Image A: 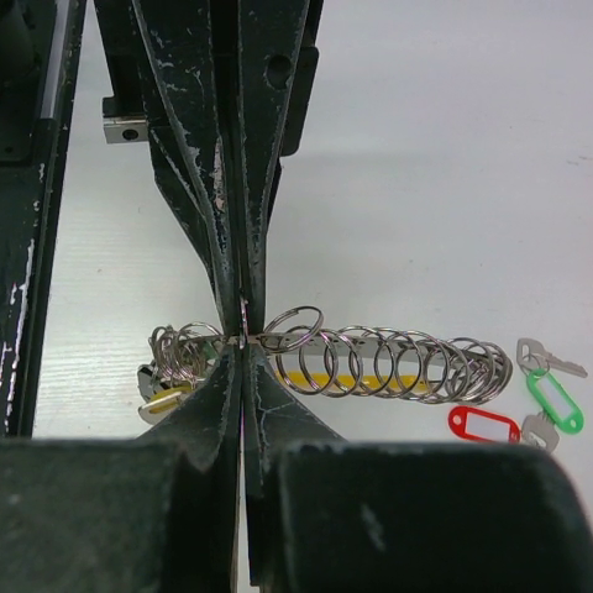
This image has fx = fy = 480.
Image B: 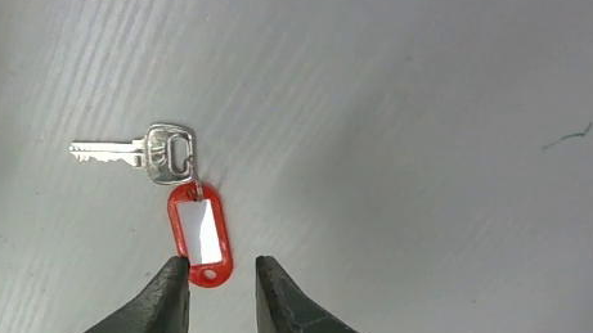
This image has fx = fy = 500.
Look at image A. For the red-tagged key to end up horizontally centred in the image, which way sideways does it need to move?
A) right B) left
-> B
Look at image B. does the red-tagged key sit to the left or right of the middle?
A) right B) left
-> B
